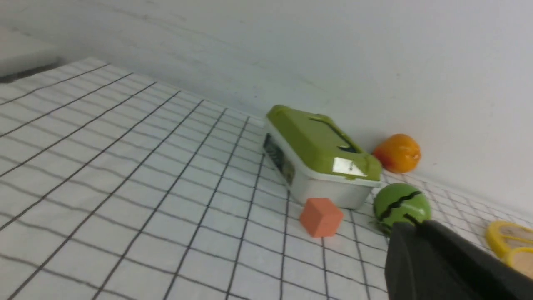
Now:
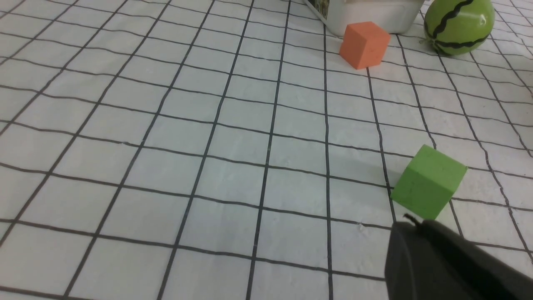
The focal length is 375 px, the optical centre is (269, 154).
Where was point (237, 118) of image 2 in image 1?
[198, 272]
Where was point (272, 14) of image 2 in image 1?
[244, 174]
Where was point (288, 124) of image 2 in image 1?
[245, 285]
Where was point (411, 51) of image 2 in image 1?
[361, 228]
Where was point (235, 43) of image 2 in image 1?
[208, 195]
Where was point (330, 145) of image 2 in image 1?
out of view
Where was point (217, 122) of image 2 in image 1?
[178, 273]
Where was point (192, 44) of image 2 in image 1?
[169, 191]
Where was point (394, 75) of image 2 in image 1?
[345, 249]
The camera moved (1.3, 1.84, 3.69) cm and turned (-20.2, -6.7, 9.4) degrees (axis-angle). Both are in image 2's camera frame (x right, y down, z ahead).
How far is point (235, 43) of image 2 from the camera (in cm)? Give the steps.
Match in image 1: (208, 195)
Lens distortion: small
With the camera's turn undone = (208, 195) rotated by (20.2, 6.7, -9.4) degrees = (248, 68)
Shift in y = 68 - 43 = 25 px
Pixels from centre = 68 - 154 = -86 px
Depth = (focal length * move down - pixels from centre * move ahead) / shift = (375 * 1.84 - (-86) * 3.69) / 25 = (690 - (-317.34)) / 25 = 1007.34 / 25 = 40.3 cm
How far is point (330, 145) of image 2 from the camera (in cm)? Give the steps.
Match in image 1: out of view, so can't triangulate
Depth by eye ≈ 31.7 cm
